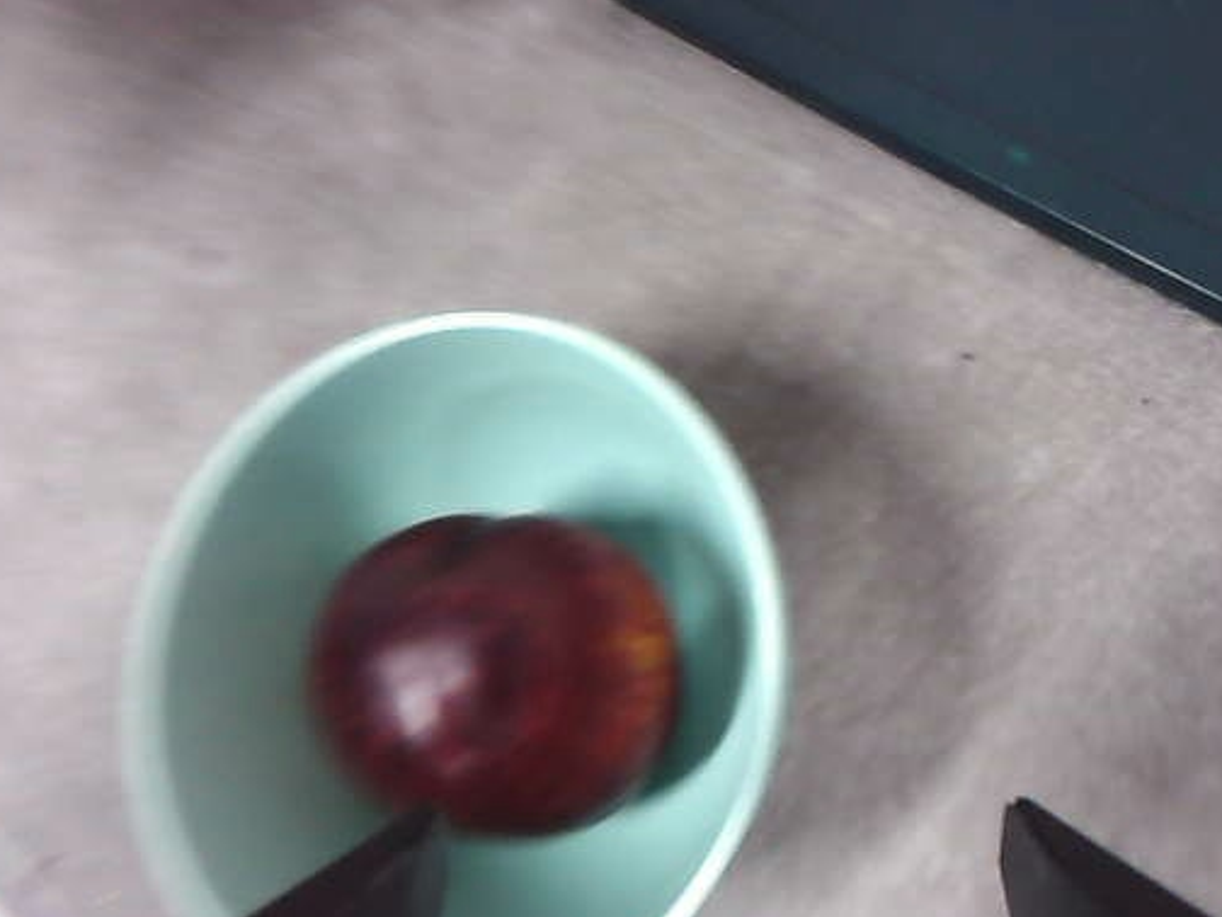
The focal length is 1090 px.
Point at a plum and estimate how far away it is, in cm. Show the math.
Pixel: (498, 670)
Edge pixels: (306, 678), (680, 678)
Size in the image = 680 - 306 = 374 px
Physical size: about 6.5 cm
Depth = focal length * physical size / size in the image = 1090 * 6.5 / 374 = 18.9 cm
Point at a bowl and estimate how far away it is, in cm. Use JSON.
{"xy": [246, 508], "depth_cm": 19.4}
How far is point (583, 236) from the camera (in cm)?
25.0
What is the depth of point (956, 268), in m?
0.221
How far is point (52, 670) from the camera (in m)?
0.279
